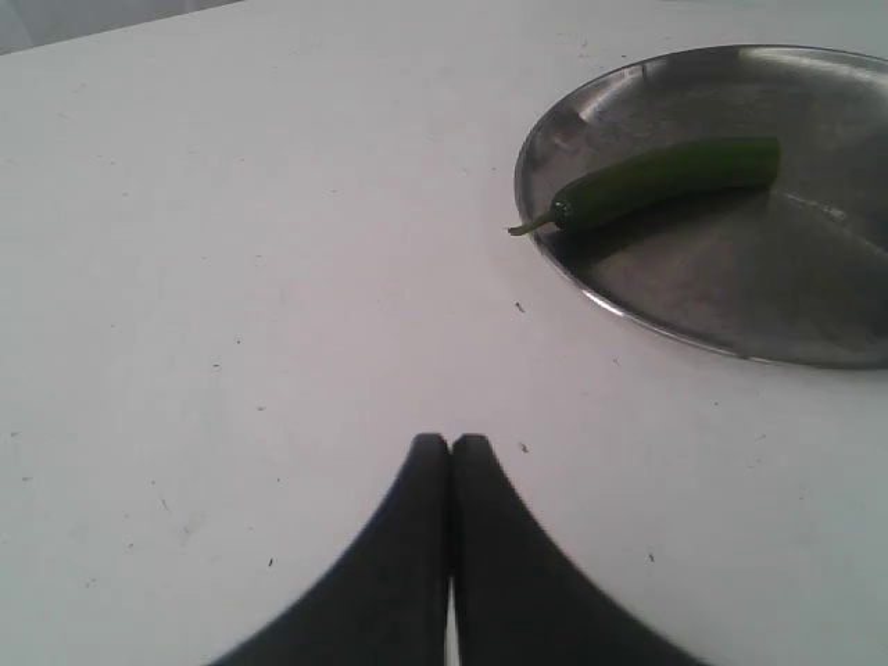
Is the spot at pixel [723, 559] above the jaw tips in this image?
No

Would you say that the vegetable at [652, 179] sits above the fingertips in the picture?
Yes

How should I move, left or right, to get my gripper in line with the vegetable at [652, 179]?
Right

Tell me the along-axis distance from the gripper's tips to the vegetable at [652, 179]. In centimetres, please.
23.8cm

